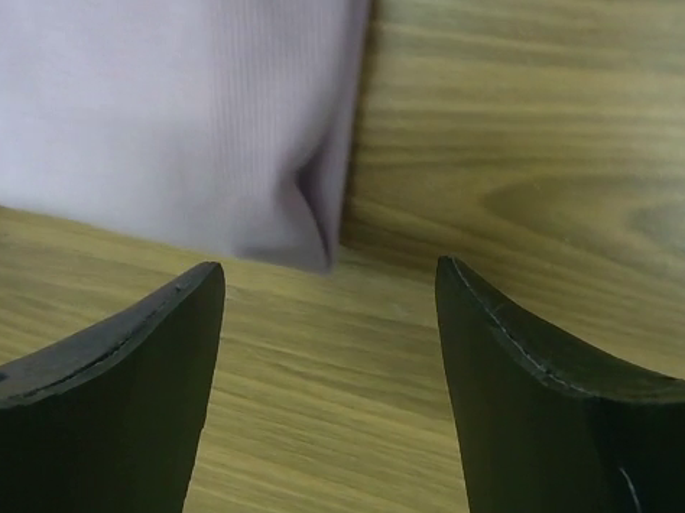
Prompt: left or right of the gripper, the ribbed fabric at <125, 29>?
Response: Left.

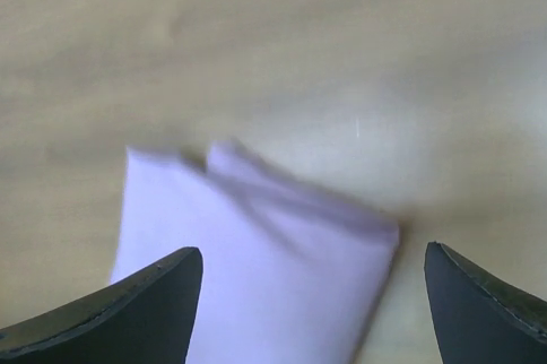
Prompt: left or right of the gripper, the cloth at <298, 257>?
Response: Left.

